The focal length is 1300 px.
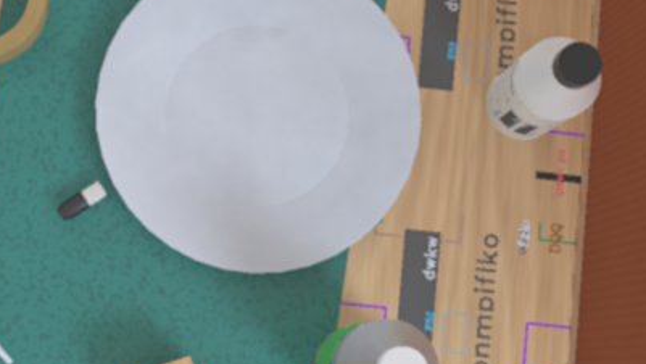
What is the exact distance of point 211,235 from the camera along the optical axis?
3.151ft

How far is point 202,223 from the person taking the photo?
963 millimetres

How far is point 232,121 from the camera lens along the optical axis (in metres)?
0.99

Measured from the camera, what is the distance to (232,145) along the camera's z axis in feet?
3.23

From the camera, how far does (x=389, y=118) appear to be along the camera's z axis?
3.256 ft
